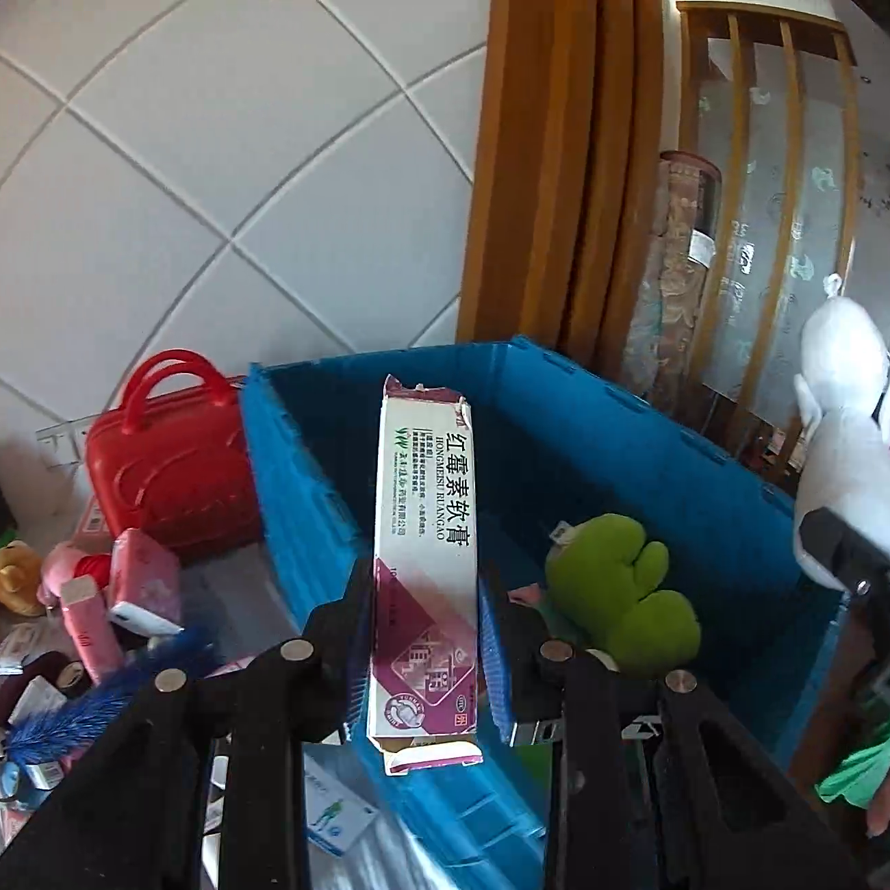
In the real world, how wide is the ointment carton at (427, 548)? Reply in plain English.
About 2.7 centimeters across.
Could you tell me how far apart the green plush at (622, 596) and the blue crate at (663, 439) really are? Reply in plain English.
It comes to 17.9 centimeters.
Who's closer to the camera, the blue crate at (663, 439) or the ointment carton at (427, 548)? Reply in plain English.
The ointment carton is in front.
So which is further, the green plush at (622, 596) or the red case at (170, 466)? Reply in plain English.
Looks like the red case.
